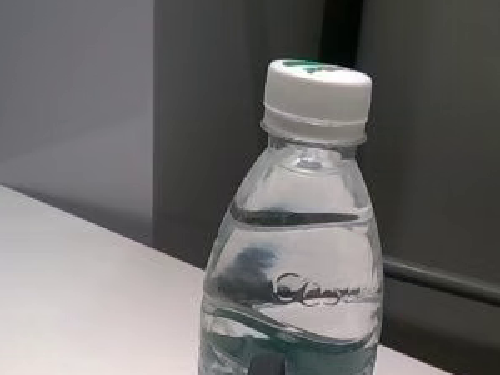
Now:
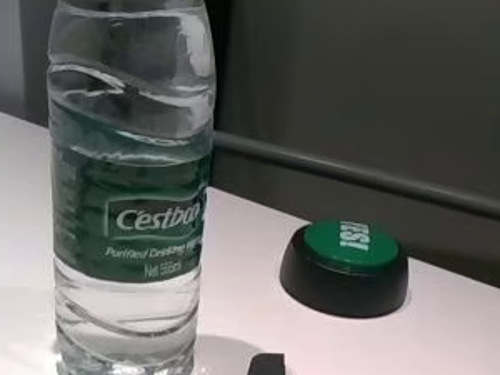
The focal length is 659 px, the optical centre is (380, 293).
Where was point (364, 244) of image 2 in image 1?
out of view
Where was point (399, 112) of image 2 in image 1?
out of view
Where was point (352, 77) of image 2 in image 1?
[468, 178]
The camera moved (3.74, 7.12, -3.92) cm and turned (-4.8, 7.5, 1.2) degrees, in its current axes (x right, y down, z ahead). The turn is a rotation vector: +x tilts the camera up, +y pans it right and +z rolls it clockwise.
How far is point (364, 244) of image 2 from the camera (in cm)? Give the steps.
In image 1: out of view, so can't triangulate
Depth ≈ 42.4 cm
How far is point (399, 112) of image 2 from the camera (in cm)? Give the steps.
In image 1: out of view, so can't triangulate
Depth ≈ 91.2 cm
